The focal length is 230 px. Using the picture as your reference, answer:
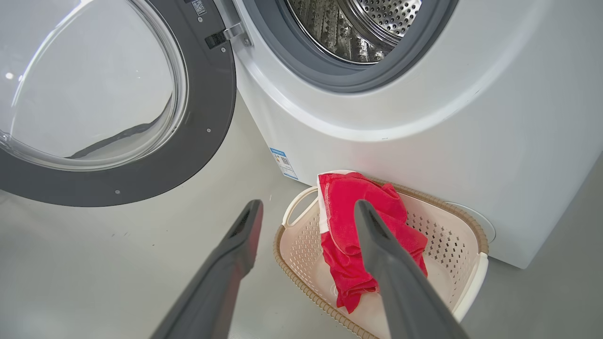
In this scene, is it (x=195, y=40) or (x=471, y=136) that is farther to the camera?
(x=195, y=40)

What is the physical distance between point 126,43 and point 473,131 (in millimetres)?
492

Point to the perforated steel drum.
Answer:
[371, 21]

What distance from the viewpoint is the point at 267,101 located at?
0.50 metres

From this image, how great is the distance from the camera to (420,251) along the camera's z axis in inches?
14.11

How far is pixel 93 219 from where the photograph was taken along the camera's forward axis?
1.02 metres

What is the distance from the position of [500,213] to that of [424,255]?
150mm

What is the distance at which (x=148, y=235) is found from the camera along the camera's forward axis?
804 millimetres

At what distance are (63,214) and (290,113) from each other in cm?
143.7

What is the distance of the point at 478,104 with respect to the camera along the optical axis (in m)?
0.24

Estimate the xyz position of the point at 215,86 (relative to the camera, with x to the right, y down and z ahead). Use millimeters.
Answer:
(-160, -189, 434)

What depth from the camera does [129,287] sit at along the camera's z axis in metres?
0.66

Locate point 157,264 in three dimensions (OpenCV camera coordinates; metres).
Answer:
(-0.430, 0.235, 0.686)

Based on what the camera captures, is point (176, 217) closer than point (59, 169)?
No

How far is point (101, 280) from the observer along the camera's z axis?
717 millimetres

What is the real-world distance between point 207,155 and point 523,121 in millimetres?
500

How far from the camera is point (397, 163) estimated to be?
1.224 ft

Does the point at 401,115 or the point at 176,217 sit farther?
the point at 176,217
